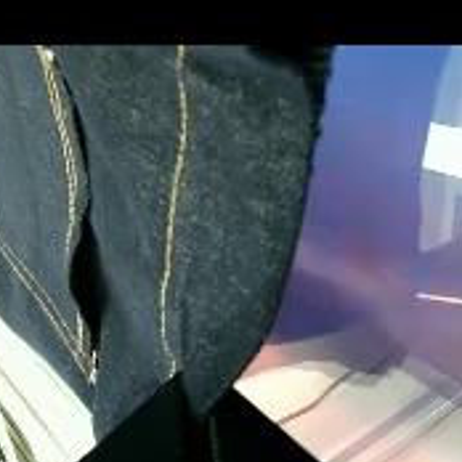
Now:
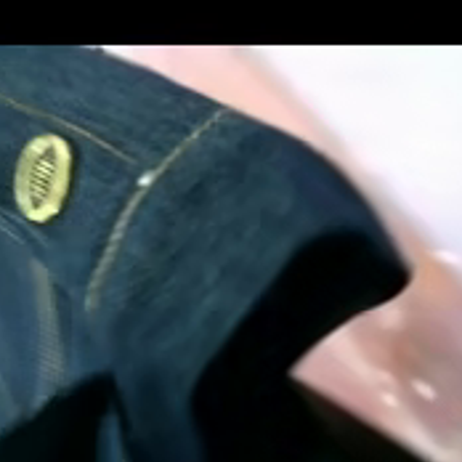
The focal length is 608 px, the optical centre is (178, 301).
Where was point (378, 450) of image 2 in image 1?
on the gripper
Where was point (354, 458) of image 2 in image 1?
on the gripper
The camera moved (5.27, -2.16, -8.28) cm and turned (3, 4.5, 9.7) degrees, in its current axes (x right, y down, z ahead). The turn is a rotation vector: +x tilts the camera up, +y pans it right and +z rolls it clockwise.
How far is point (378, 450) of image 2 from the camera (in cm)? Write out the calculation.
Match in image 1: it moves with the camera, so can't triangulate
Depth ≈ 12.0 cm
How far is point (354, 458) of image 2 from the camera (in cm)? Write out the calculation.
Match in image 1: it moves with the camera, so can't triangulate
Depth ≈ 11.6 cm
